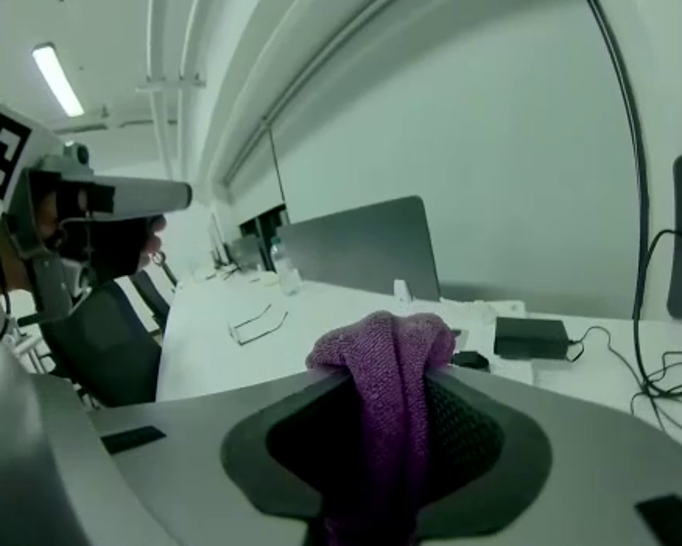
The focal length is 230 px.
closer to camera: the cloth or the spot at pixel 430,223? It may not be in the frame, in which case answer 'None'.

cloth

Check whether the distance from the camera to the spot at pixel 298,84 is below 50 cm.

nope

